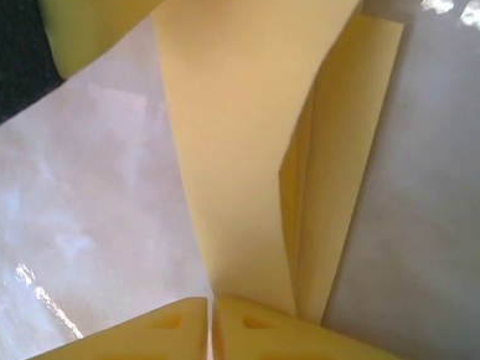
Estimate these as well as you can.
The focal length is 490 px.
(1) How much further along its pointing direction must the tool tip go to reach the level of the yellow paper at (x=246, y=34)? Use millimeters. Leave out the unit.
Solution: 9
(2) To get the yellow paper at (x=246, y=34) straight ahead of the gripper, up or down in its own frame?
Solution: up
